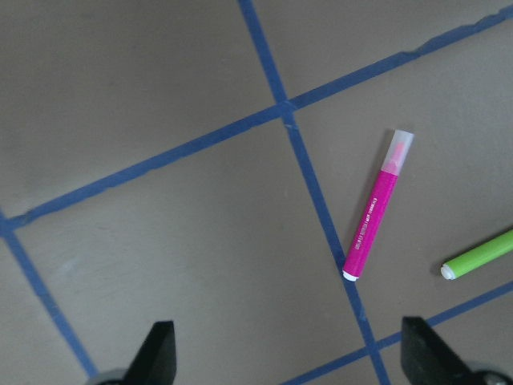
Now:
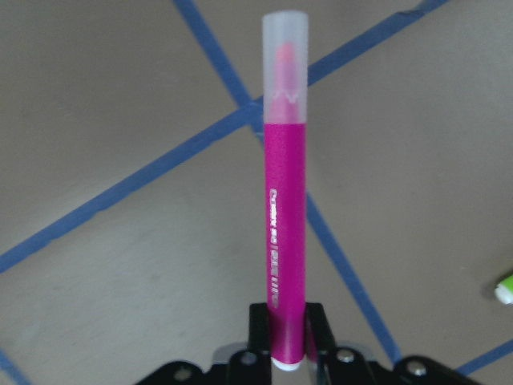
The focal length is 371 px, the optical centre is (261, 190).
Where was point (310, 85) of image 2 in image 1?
[331, 94]
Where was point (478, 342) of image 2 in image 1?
[424, 308]
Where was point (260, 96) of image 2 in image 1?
[294, 98]
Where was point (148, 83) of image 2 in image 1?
[211, 74]
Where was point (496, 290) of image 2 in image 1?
[442, 268]
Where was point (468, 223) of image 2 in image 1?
[428, 215]
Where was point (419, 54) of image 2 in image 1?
[411, 85]
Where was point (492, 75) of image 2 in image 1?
[459, 108]
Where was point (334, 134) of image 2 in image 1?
[343, 134]
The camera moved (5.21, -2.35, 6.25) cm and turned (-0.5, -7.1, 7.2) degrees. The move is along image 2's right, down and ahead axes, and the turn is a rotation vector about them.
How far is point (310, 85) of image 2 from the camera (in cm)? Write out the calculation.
In image 1: (331, 94)
Lens distortion: small
Corrected for the turn = (331, 94) rotated by (0.5, 7.1, -7.2) degrees = (367, 76)
Shift in x = 367 - 310 = 57 px
Pixels from centre = 367 - 261 = 106 px
Depth = (focal length · move right - pixels from centre · move ahead) / shift = (371 · 5.21 - 106 · 6.25) / 57 = (1932.91 - 662.5) / 57 = 1270.41 / 57 = 22.3 cm
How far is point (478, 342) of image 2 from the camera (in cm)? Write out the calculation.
In image 1: (424, 308)
Lens distortion: small
Corrected for the turn = (424, 308) rotated by (0.5, 7.1, -7.2) degrees = (496, 287)
Shift in y = 287 - 342 = -55 px
Pixels from centre = 287 - 190 = 97 px
Depth = (focal length · move down - pixels from centre · move ahead) / shift = (371 · (-2.35) - 97 · 6.25) / (-55) = (-871.85 - 606.25) / (-55) = -1478.1 / (-55) = 26.9 cm
